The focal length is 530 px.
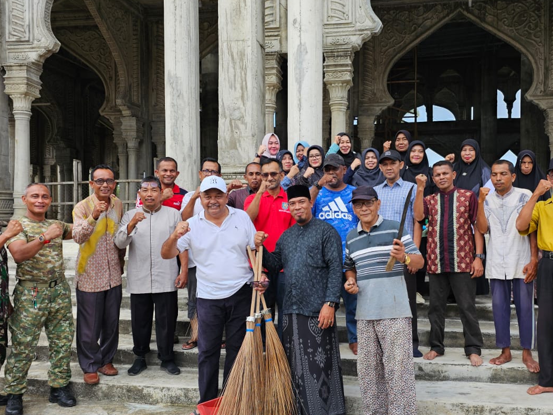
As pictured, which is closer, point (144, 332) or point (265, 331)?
point (265, 331)

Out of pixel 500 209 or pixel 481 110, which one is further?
pixel 481 110

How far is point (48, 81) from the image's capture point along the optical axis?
20.3 m

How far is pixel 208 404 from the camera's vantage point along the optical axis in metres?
3.71

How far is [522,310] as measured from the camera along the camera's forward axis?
13.5ft

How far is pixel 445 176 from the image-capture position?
436 centimetres

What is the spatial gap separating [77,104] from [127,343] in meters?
18.8

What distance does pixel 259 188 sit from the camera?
4.35 m

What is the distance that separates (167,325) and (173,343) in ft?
0.59

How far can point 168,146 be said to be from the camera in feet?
24.0

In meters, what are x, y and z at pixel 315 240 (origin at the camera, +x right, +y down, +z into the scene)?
(0.26, 0.22, 3.56)

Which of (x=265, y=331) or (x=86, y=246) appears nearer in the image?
(x=265, y=331)

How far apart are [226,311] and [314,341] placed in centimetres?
67

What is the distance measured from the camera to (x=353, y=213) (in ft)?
14.1

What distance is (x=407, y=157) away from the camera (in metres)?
5.34

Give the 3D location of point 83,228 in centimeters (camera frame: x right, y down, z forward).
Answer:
(-144, 16, 409)

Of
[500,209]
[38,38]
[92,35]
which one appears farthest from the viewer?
[92,35]

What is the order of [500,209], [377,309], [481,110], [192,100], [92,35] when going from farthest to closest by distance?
1. [481,110]
2. [92,35]
3. [192,100]
4. [500,209]
5. [377,309]

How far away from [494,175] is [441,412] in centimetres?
189

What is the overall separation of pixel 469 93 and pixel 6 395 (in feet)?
68.1

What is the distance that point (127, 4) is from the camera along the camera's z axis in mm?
14887

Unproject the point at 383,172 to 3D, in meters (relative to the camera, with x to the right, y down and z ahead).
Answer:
(0.96, -0.31, 4.74)

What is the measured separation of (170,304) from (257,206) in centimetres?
114
